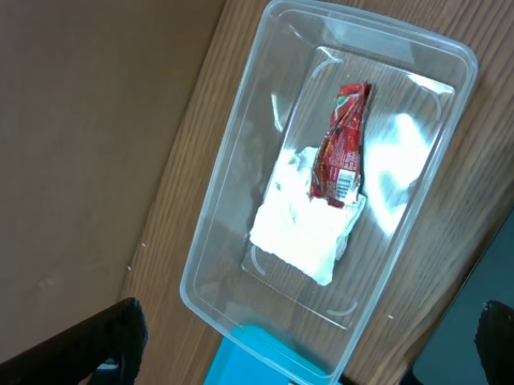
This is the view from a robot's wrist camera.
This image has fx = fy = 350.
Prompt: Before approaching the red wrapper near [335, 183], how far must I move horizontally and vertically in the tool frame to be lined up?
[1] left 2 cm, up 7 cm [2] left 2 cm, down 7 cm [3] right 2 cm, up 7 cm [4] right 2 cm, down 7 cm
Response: [4] right 2 cm, down 7 cm

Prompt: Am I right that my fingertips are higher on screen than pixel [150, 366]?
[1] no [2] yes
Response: [2] yes

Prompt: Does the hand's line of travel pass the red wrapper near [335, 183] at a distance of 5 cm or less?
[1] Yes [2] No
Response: [2] No

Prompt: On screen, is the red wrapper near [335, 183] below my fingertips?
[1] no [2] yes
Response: [1] no

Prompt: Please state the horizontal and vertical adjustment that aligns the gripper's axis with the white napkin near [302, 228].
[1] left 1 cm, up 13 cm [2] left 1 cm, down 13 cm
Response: [2] left 1 cm, down 13 cm

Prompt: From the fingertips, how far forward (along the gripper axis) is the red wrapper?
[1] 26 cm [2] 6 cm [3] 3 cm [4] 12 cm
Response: [1] 26 cm

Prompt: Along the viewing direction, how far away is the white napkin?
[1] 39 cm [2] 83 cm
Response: [1] 39 cm

